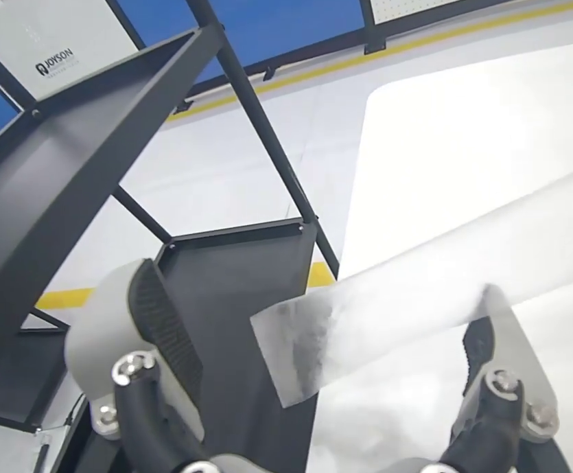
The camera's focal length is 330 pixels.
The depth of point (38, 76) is 2.651 m.
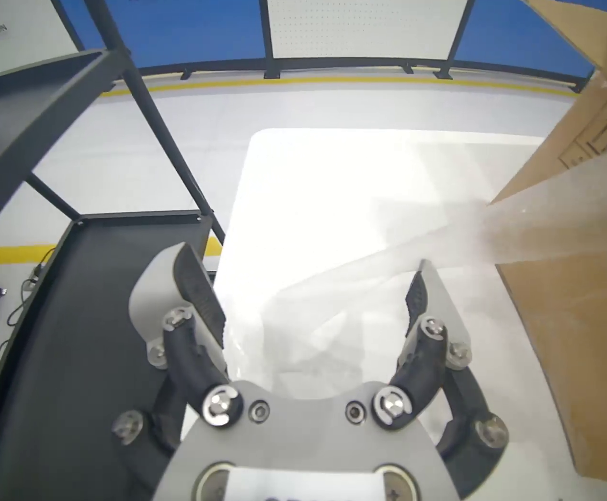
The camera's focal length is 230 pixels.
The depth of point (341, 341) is 0.193 m.
